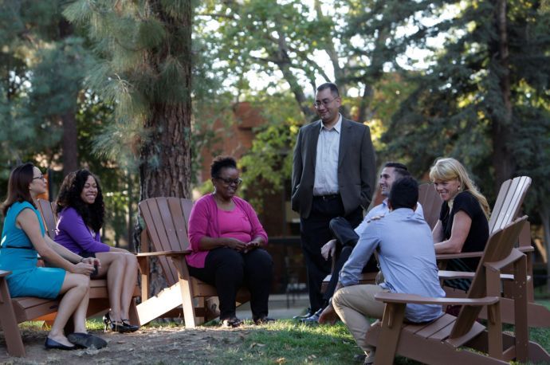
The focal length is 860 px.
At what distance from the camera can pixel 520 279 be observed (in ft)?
17.3

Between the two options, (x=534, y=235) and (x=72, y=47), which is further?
(x=534, y=235)

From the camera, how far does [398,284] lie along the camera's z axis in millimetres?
4945

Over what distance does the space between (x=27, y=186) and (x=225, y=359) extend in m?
1.80

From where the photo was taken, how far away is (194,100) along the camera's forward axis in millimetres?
10539

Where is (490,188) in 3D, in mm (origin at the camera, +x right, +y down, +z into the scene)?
(4929, 137, 19688)

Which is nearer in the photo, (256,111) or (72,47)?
(72,47)

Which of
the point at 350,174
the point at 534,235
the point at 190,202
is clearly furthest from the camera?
the point at 534,235

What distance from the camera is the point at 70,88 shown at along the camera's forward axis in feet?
54.7

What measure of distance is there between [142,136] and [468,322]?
5.42 meters

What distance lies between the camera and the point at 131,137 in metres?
9.41

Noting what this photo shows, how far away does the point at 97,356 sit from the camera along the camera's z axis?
5.59 meters

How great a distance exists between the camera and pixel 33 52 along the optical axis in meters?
17.4

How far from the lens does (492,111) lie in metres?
17.8

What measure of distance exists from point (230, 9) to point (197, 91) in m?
12.7

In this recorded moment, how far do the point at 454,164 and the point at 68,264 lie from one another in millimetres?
2899

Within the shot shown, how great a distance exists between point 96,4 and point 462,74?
1059 centimetres

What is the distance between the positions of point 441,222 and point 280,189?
771 inches

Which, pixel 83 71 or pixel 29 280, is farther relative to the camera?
pixel 83 71

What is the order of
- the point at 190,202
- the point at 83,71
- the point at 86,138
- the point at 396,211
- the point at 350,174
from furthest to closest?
the point at 86,138 → the point at 83,71 → the point at 190,202 → the point at 350,174 → the point at 396,211

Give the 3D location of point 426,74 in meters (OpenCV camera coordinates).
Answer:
(3.22, -2.30, 18.34)

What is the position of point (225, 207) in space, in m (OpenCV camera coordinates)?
(-0.42, 0.21, 7.20)

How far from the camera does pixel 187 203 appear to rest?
8.20m
